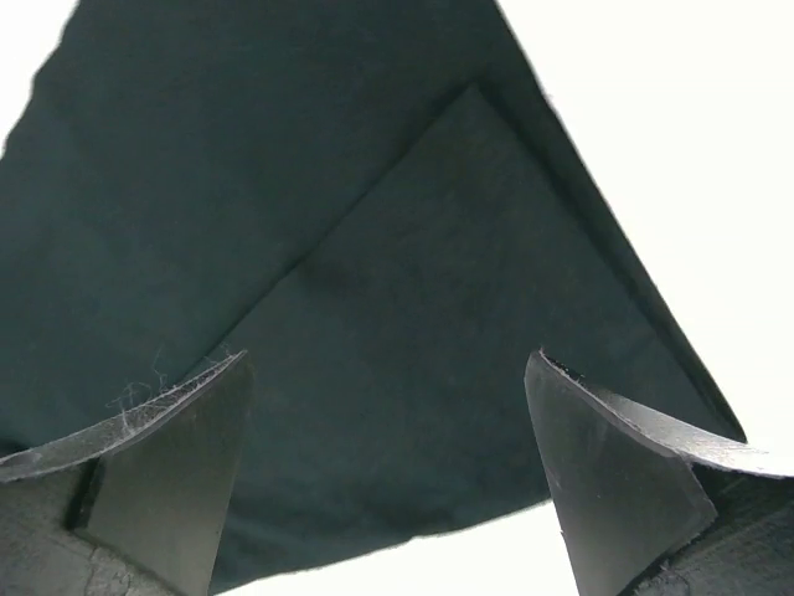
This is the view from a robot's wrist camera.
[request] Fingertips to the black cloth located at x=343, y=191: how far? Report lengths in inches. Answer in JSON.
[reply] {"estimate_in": 4.2}
